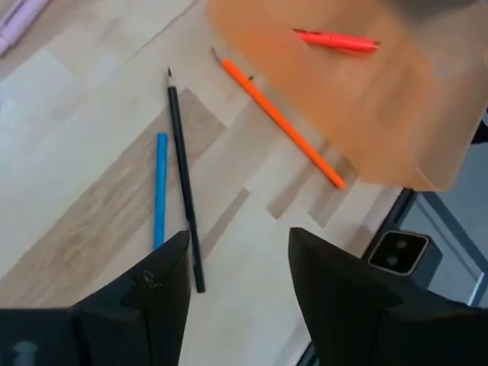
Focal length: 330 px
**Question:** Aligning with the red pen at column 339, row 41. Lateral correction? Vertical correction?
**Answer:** Right by 11.1cm, up by 7.8cm.

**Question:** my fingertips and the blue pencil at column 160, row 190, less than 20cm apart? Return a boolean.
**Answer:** True

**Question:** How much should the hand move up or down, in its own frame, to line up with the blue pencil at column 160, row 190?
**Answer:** Down by 3.1cm.

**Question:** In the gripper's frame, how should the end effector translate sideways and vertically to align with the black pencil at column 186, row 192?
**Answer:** Left by 2.7cm, down by 3.6cm.

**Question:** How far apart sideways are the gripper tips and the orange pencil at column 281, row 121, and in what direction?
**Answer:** Right by 5.2cm.

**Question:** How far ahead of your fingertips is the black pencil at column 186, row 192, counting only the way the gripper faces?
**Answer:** 13.9cm.

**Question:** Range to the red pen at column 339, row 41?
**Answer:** 30.7cm.

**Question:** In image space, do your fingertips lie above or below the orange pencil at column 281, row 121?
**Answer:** Below.

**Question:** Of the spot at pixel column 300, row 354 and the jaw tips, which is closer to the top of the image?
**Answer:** The jaw tips.

